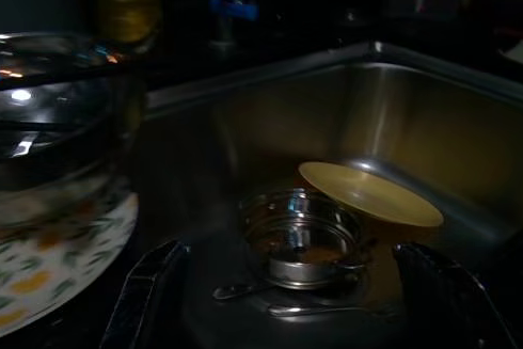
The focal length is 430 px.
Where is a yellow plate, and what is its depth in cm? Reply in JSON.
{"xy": [364, 192], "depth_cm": 67.0}
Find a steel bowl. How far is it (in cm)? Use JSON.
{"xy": [9, 158], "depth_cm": 20.5}
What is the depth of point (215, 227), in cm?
60.0
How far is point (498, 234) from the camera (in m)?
0.583
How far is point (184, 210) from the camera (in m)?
0.569
